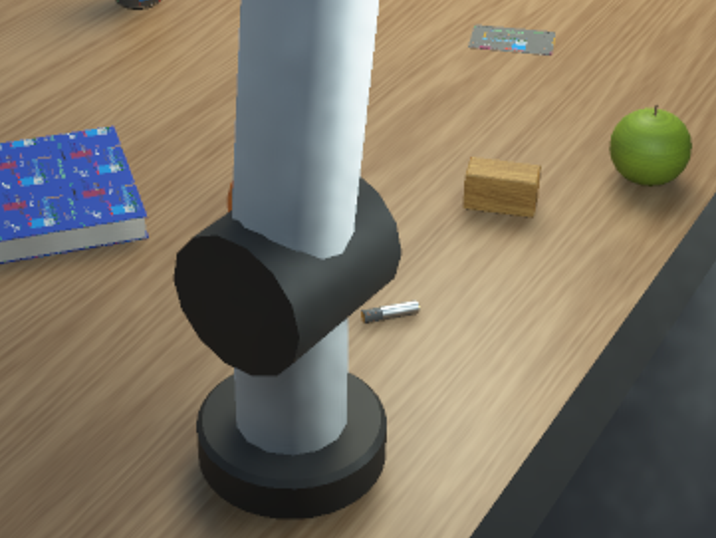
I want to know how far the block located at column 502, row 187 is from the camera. The camera is separated from the block located at column 502, row 187 by 1.180 m.
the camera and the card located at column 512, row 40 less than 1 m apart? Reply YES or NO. NO.
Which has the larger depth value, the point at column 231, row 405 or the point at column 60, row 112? Given the point at column 231, row 405 and the point at column 60, row 112, the farther one from the lens is the point at column 60, row 112.
